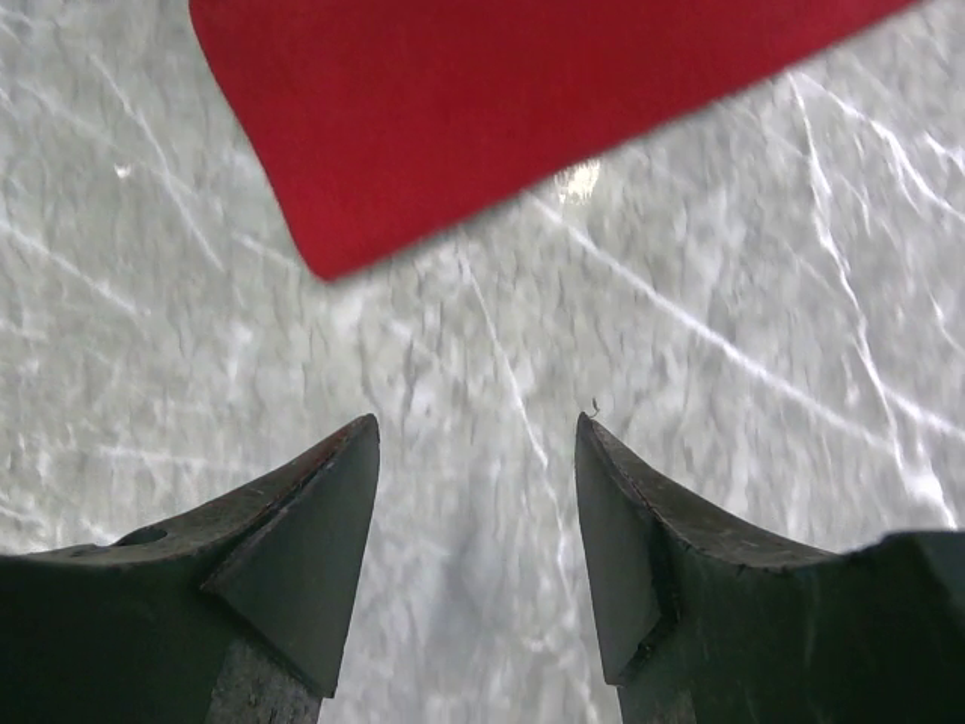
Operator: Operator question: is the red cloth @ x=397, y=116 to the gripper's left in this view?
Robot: Yes
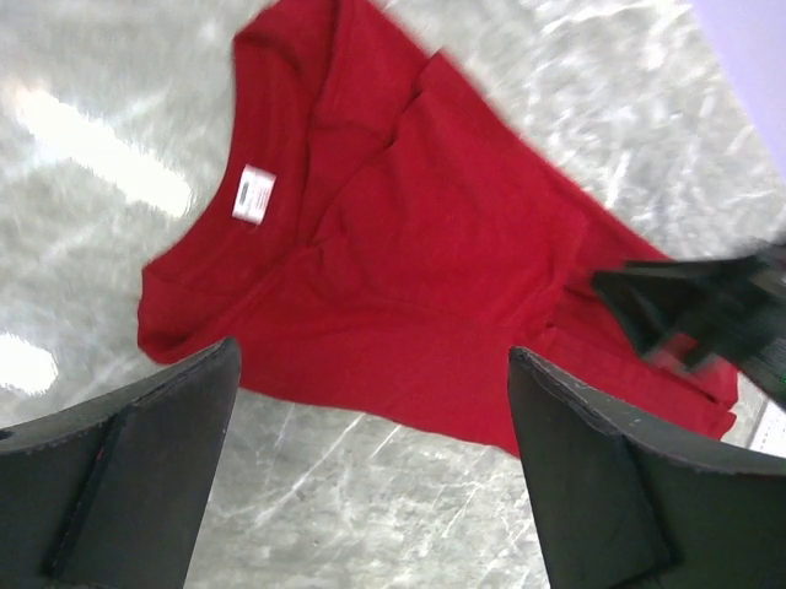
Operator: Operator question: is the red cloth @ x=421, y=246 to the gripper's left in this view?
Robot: No
